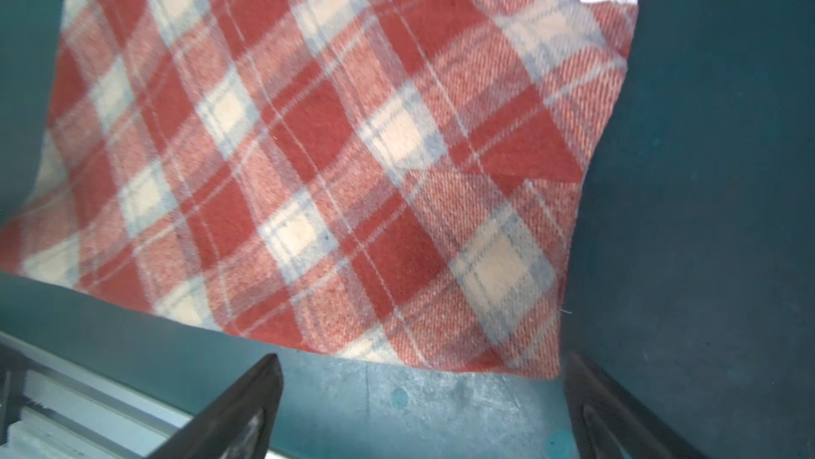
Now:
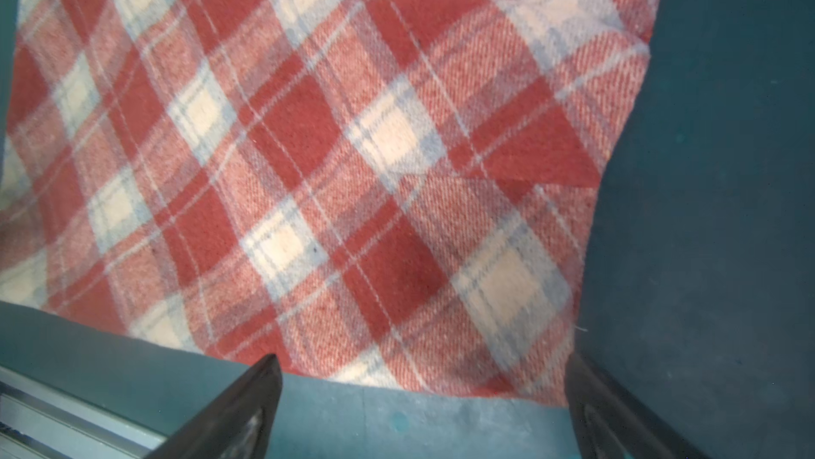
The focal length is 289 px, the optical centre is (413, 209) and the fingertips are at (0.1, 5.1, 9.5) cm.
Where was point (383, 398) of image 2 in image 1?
[385, 375]
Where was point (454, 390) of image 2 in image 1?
[450, 365]
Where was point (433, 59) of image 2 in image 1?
[437, 67]
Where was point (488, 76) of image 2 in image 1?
[485, 83]
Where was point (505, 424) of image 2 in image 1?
[497, 400]
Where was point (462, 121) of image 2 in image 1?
[461, 123]
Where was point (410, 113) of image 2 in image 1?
[416, 115]
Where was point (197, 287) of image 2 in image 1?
[217, 270]
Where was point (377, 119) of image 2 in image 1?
[386, 120]
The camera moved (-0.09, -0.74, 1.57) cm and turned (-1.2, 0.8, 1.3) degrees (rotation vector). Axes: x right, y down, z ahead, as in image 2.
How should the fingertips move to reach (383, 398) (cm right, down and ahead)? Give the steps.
Same point in image 1: (385, 375)
Lens distortion: small
Without the rotation = (385, 375) rotated by (1.2, -0.8, -1.3) degrees = (385, 368)
Parallax in y = 368 - 398 = -30 px
Pixels from centre = 368 - 209 = 159 px
Depth = (focal length * move down - pixels from centre * move ahead) / parallax = (289 * (-0.74) - 159 * 1.57) / (-30) = (-213.86 - 249.63) / (-30) = -463.49 / (-30) = 15.4 cm
Right of the camera: about -1.6 cm
Down from the camera: about 9.4 cm
From the fingertips = (right, down, depth) - fingertips = (-1.6, 9.4, 15.4) - (0.1, 5.1, 9.5) = (-1.7, 4.3, 5.9) cm
Would the fingertips close on that exact spot? no
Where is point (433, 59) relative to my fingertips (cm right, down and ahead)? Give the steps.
Same point in image 1: (437, 67)
Lens distortion: small
Without the rotation = (437, 67) rotated by (1.2, -0.8, -1.3) degrees = (430, 59)
Parallax in x = 430 - 433 = -3 px, too small to triangulate
Depth: about 13.3 cm
Right of the camera: about 0.9 cm
Down from the camera: about -6.4 cm
From the fingertips = (right, down, depth) - fingertips = (0.9, -6.4, 13.3) - (0.1, 5.1, 9.5) = (0.8, -11.5, 3.8) cm
Would the fingertips close on that exact spot? no
